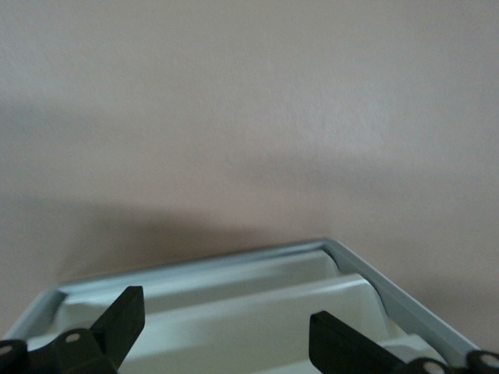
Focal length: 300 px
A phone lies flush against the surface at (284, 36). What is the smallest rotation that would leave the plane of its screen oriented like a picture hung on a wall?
About 90°.
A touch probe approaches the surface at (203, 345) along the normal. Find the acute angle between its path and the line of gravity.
About 6°.
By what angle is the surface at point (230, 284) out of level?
About 29°.
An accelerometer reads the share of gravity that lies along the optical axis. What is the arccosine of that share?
About 17°.
